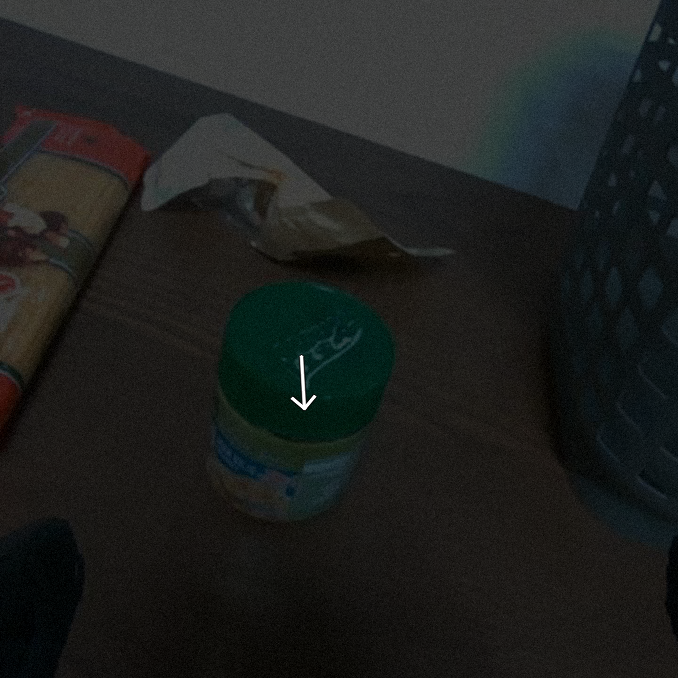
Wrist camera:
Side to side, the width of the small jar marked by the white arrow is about 5.9 centimetres.
